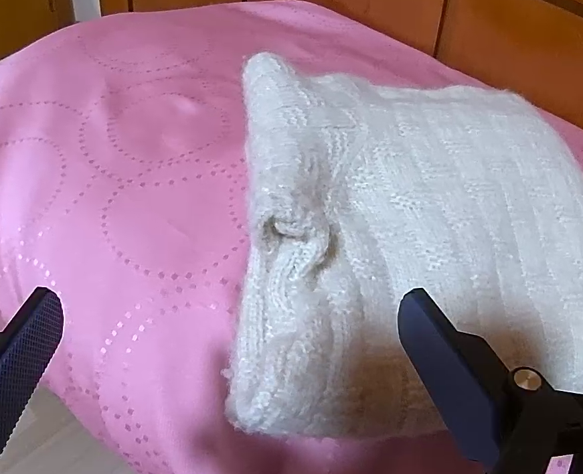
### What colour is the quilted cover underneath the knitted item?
Pink

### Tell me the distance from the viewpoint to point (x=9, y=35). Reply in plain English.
Point (x=9, y=35) sits about 1459 mm away.

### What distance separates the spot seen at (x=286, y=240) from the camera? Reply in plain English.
I'd say 136 mm.

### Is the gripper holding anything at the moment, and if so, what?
No, it doesn't appear to be

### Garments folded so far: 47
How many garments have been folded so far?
47 garments

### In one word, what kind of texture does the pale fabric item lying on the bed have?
Knitted

